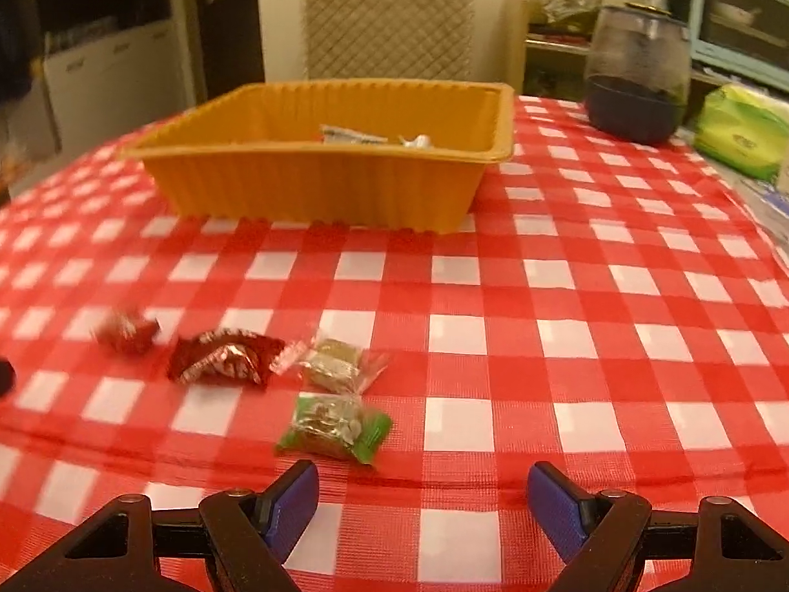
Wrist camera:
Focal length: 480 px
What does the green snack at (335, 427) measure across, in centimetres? 2.5 centimetres.
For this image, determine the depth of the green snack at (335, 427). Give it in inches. 7.0 inches.
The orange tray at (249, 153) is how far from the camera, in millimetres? 268 millimetres.
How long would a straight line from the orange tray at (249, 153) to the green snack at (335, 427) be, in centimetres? 19.2 centimetres.
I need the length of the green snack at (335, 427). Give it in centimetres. 3.8 centimetres.
